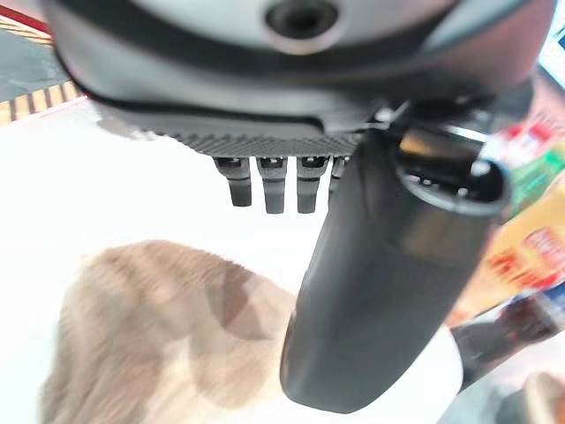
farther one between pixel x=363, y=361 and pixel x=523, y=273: pixel x=523, y=273
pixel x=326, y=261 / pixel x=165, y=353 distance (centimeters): 13.0
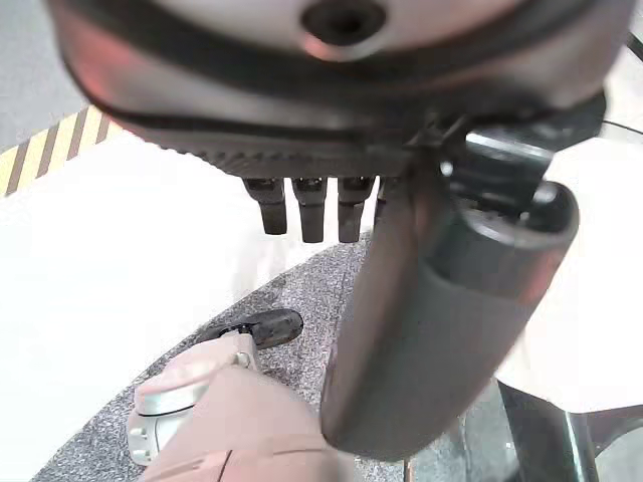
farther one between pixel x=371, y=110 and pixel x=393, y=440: pixel x=393, y=440
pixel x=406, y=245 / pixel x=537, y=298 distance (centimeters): 2.5
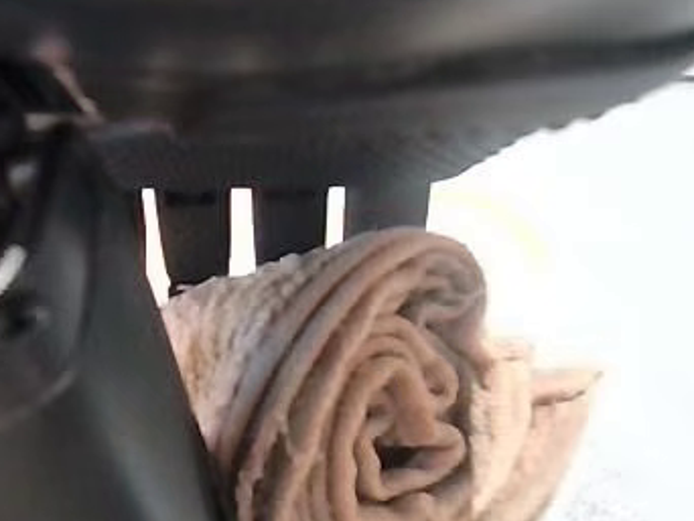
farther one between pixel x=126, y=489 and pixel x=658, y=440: pixel x=658, y=440
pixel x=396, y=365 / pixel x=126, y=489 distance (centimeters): 4.0
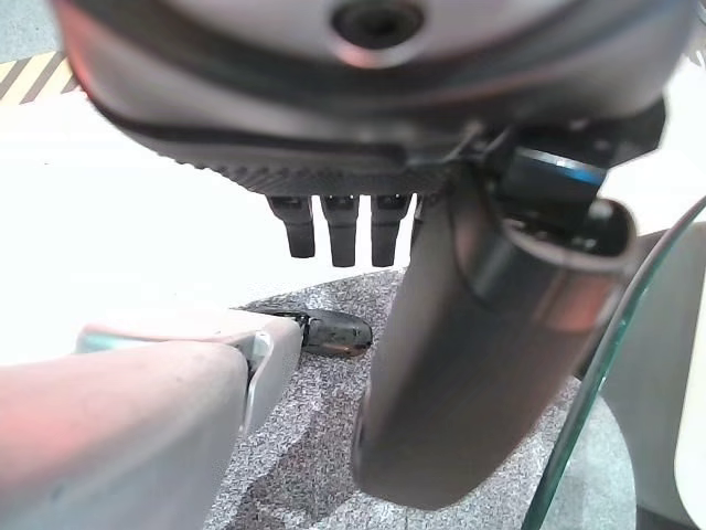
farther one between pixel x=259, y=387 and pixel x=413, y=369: pixel x=259, y=387
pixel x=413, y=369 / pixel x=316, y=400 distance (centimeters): 49.2
